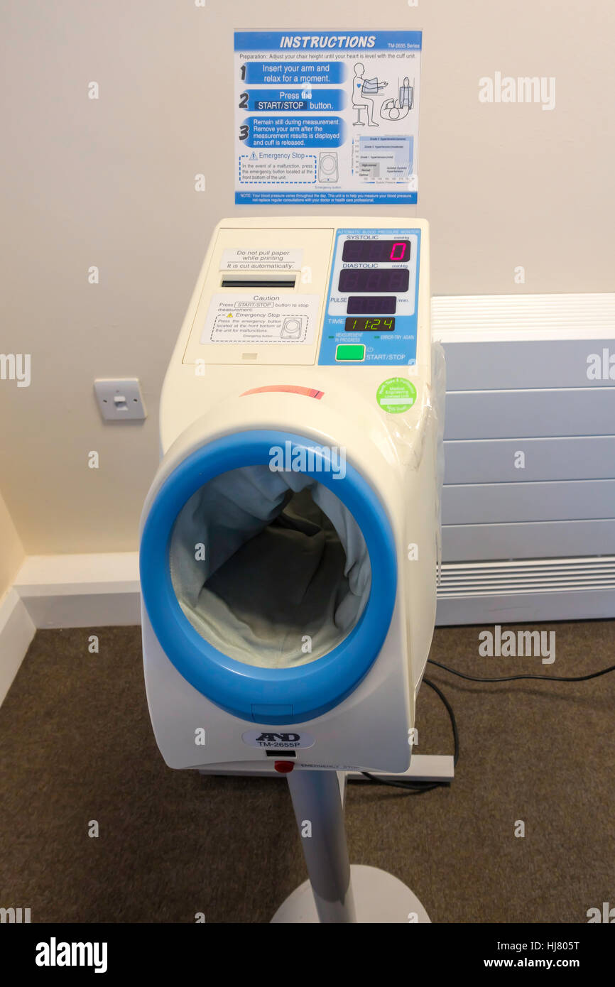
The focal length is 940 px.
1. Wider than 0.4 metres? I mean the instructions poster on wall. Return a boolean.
false
